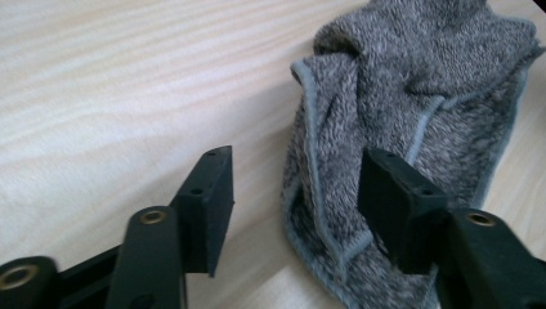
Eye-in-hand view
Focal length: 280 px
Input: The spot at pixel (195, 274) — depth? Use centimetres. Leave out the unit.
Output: 11.8
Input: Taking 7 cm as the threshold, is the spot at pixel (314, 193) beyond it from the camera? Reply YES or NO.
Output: YES
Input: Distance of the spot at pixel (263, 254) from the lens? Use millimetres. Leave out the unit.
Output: 130
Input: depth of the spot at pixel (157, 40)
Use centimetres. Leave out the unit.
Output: 15.8
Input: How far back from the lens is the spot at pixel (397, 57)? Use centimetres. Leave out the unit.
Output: 16.8
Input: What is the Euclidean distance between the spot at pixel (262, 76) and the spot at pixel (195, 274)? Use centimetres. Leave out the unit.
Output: 11.6
